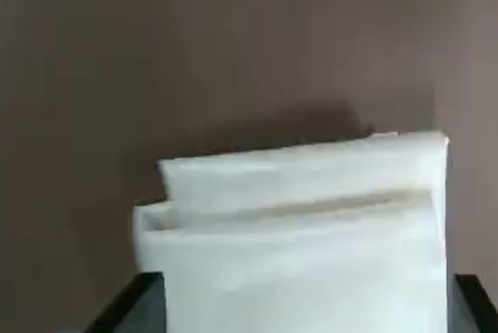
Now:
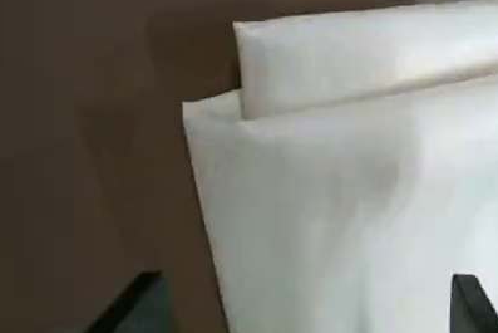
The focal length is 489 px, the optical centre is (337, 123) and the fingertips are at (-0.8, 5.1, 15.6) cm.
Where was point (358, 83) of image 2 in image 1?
[253, 203]
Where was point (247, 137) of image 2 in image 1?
[151, 242]
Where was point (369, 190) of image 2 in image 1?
[248, 283]
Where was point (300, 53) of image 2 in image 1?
[208, 181]
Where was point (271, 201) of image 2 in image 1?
[174, 282]
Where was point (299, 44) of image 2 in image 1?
[207, 175]
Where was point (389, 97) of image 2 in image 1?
[269, 219]
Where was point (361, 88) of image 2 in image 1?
[257, 207]
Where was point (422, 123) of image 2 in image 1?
[296, 241]
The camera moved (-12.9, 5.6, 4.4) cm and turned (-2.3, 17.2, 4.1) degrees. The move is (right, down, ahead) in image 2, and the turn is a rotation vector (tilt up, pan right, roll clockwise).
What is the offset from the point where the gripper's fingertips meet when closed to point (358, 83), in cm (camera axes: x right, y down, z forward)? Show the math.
In image 1: (253, 203)
Lens distortion: small
Without the rotation = (253, 203) rotated by (2.3, -17.2, -4.1) degrees = (96, 202)
Disparity in x = 96 - 358 = -262 px
Pixels from centre = 96 - 337 = -241 px
Depth = (focal length * move right - pixels from centre * move ahead) / disparity = (489 * (-12.9) - (-241) * 4.4) / (-262) = (-6308.1 - (-1060.4)) / (-262) = -5247.7 / (-262) = 20.0 cm
Right of the camera = (x - centre x) * depth / focal length = (358 - 337) * 20.0 / 489 = 0.9 cm
Down from the camera = (y - centre y) * depth / focal length = (83 - 123) * 20.0 / 489 = -1.6 cm
Offset = (right, down, depth) - fingertips = (0.9, -1.6, 20.0) - (-0.8, 5.1, 15.6) = (1.7, -6.7, 4.4) cm
Between the fingers? no
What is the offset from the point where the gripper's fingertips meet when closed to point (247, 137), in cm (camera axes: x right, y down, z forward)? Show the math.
In image 1: (151, 242)
Lens distortion: small
Without the rotation = (151, 242) rotated by (2.3, -17.2, -4.1) degrees = (-31, 262)
Disparity in x = -31 - 247 = -278 px
Pixels from centre = -31 - 337 = -368 px
Depth = (focal length * move right - pixels from centre * move ahead) / disparity = (489 * (-12.9) - (-368) * 4.4) / (-278) = (-6308.1 - (-1619.2)) / (-278) = -4688.9 / (-278) = 16.9 cm
Right of the camera = (x - centre x) * depth / focal length = (247 - 337) * 16.9 / 489 = -3.1 cm
Down from the camera = (y - centre y) * depth / focal length = (137 - 123) * 16.9 / 489 = 0.5 cm
Offset = (right, down, depth) - fingertips = (-3.1, 0.5, 16.9) - (-0.8, 5.1, 15.6) = (-2.3, -4.6, 1.3) cm
Between the fingers? no
